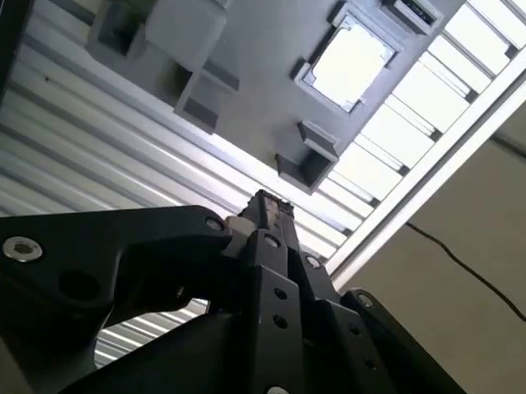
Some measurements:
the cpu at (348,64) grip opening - 4.3 cm.
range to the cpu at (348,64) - 28.4 cm.
